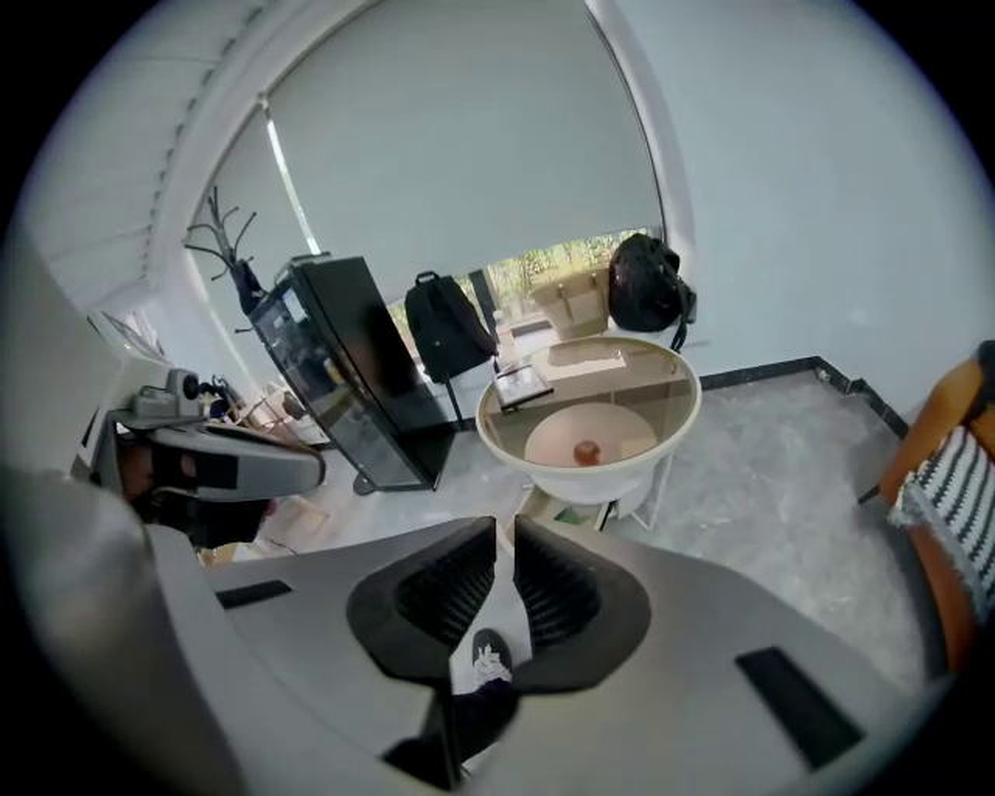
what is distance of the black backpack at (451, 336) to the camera about 112.1 cm
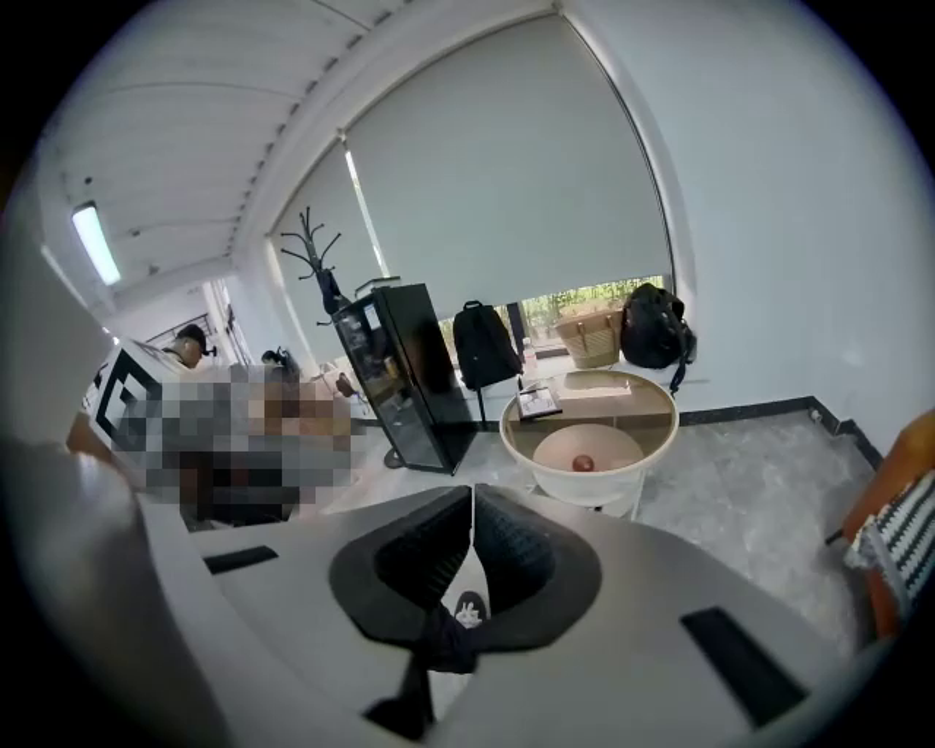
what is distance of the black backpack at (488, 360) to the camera about 134.0 cm
